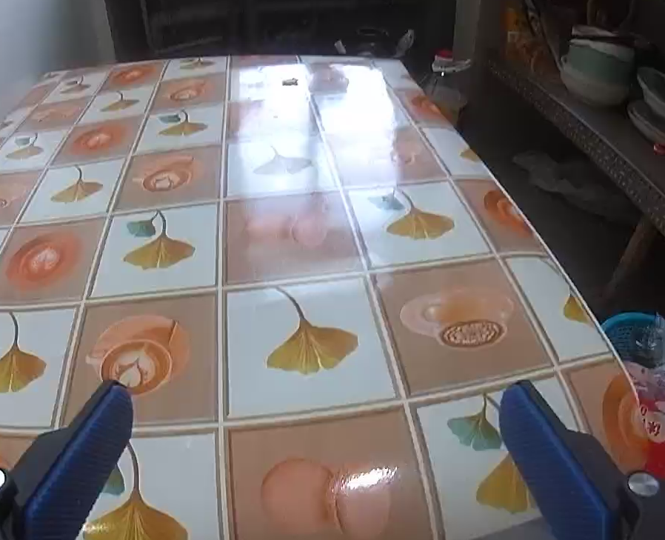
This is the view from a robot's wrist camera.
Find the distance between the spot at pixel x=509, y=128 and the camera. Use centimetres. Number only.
119.1

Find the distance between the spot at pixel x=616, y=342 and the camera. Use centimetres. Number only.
60.6

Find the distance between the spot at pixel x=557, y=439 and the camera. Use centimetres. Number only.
8.4

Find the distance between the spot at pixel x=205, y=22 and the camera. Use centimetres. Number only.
142.3

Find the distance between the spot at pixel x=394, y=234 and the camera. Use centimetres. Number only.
33.1

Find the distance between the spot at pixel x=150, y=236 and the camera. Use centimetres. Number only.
32.7

